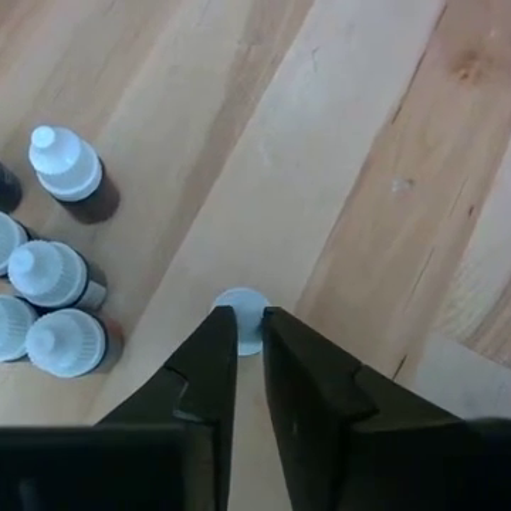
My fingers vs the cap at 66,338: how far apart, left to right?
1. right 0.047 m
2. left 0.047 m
2. left 0.047 m
